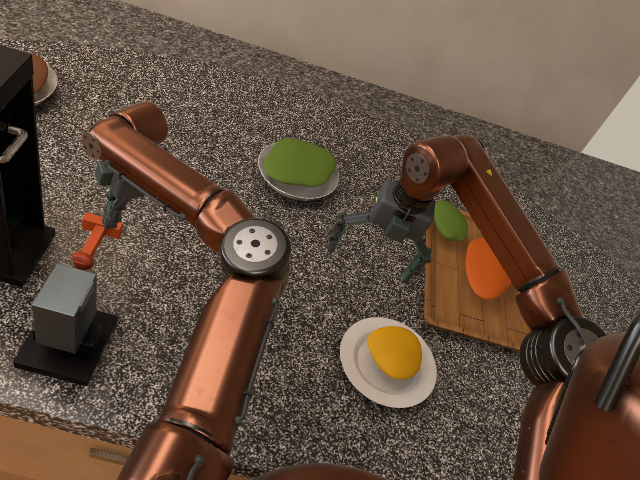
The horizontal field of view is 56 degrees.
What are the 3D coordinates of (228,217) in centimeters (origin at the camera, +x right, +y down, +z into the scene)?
(-13.5, -3.3, 89.3)

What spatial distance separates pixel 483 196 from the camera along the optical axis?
936mm

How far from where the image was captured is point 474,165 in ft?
3.077

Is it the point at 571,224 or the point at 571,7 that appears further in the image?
the point at 571,7

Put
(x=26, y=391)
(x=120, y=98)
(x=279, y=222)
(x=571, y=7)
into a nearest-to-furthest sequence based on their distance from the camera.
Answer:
1. (x=26, y=391)
2. (x=279, y=222)
3. (x=120, y=98)
4. (x=571, y=7)

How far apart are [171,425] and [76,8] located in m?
2.176

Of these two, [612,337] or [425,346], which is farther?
[425,346]

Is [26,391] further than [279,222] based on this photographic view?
No

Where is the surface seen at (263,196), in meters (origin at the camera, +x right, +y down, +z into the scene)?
(-0.184, -0.142, 1.972)

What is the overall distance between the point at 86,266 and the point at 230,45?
144.4 centimetres

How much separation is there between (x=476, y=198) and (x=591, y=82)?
2737 millimetres

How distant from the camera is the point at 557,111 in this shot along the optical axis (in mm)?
3419

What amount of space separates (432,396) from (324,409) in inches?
12.42

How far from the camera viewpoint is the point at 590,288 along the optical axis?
2116 millimetres

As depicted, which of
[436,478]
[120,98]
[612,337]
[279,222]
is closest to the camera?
[612,337]

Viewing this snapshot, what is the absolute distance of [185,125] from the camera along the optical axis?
209.7cm

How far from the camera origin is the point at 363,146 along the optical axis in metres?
2.298

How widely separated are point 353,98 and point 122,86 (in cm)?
91.0

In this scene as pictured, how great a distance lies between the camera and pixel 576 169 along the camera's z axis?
2.607 meters

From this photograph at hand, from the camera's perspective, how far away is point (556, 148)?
2.677 m

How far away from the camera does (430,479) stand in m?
1.482

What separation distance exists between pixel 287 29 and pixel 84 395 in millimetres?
2456

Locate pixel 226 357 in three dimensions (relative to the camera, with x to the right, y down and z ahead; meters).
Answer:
(-0.117, 0.147, 0.759)
